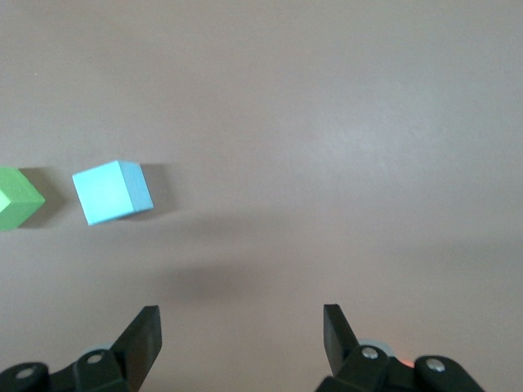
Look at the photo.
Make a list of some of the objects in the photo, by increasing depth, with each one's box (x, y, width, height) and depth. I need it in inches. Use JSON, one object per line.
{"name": "light blue cube", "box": [73, 161, 81, 64], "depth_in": 14.1}
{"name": "green cube", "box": [0, 167, 45, 63], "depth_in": 15.1}

